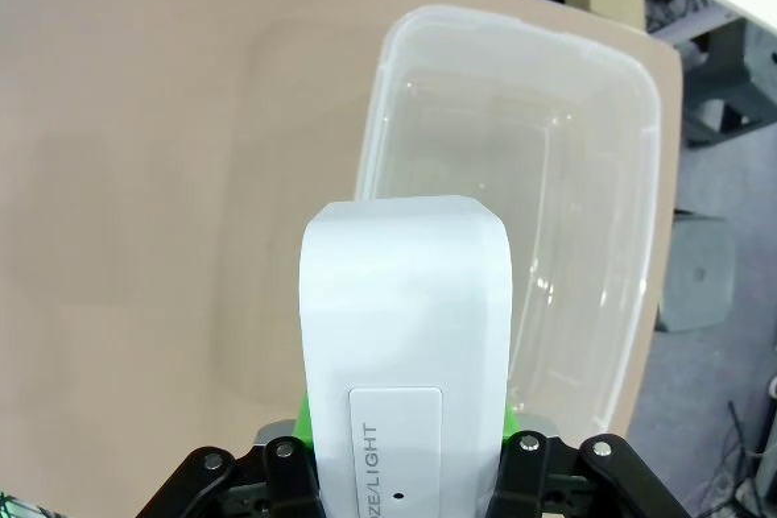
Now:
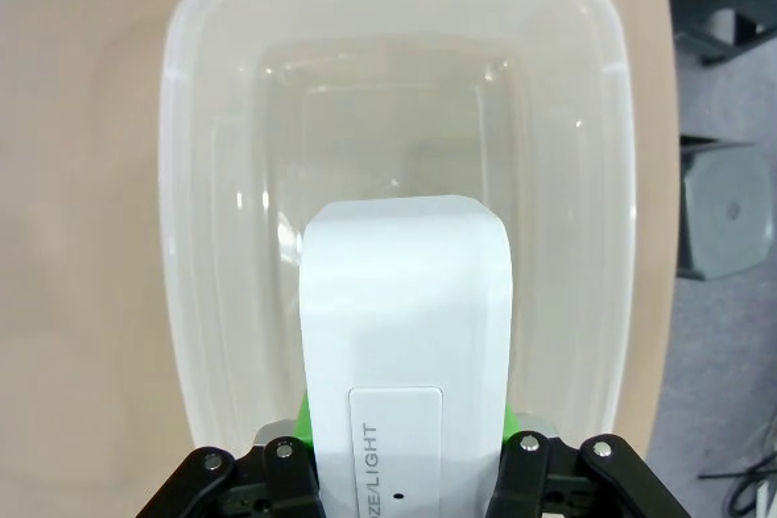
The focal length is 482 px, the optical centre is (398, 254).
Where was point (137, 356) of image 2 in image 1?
[238, 290]
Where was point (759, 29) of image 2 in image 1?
[744, 121]
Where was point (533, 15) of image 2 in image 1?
[605, 88]
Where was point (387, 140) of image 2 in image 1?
[480, 154]
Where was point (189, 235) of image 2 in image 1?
[369, 183]
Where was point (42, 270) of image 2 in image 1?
[160, 202]
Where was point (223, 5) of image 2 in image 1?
[419, 32]
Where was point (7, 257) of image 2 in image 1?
[121, 184]
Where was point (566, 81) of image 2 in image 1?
[616, 135]
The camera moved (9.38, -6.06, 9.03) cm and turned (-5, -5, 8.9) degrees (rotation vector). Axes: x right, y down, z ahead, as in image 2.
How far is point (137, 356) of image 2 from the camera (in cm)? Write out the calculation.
Match in image 1: (238, 290)
Lens distortion: too large to triangulate
Depth by eye ≈ 31.0 cm
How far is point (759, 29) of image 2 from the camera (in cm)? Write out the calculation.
Match in image 1: (744, 121)
Lens distortion: too large to triangulate
Depth by eye ≈ 92.6 cm
